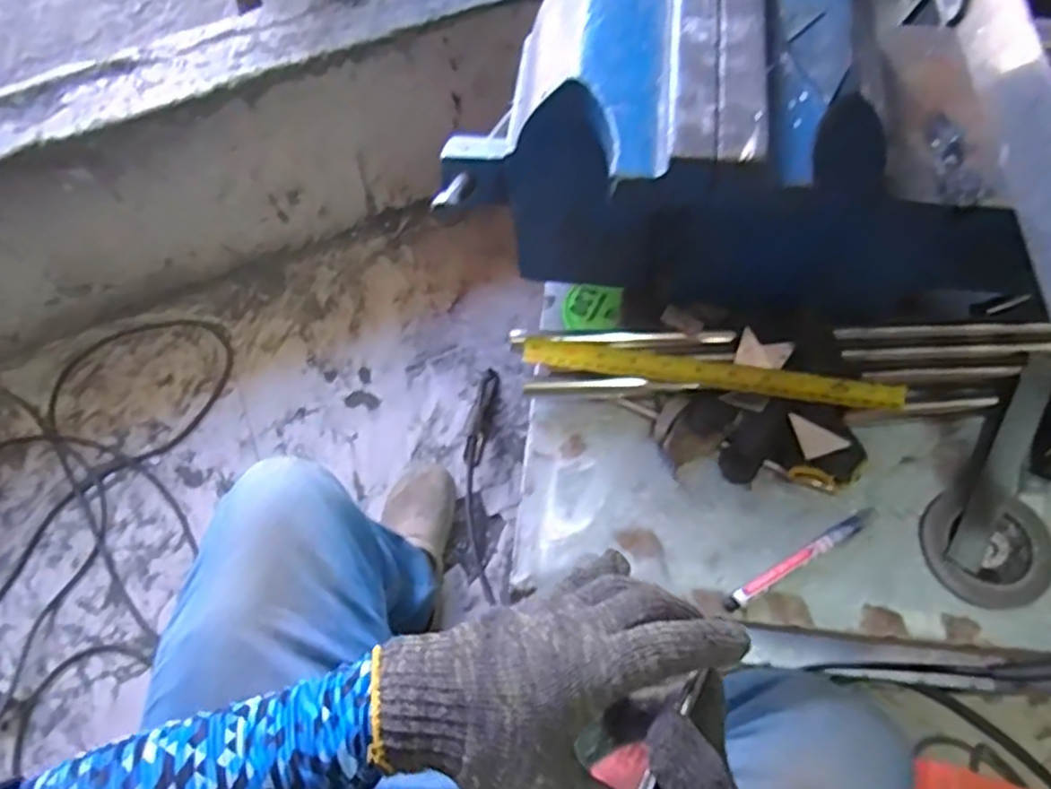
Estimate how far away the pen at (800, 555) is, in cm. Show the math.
Edges: (724, 608), (873, 510)
Real size across the line of sight ≈ 13.2 cm
Apparent size = √((873 − 724)² + (608 − 510)²) = 178 px
Focal length ≈ 690 px
Depth = focal length × real size ÷ apparent size = 690 × 13.2 ÷ 178 = 51.2 cm
